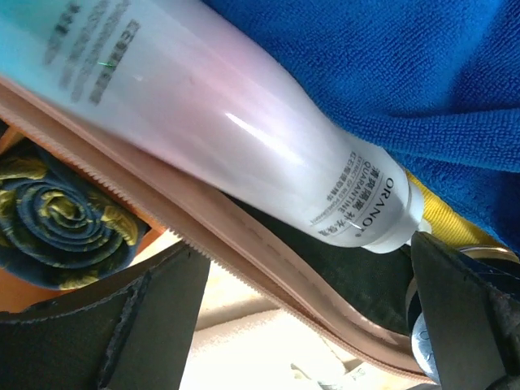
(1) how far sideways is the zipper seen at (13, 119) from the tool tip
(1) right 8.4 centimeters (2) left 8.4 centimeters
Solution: 2
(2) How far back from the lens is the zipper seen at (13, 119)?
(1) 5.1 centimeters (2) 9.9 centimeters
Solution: 2
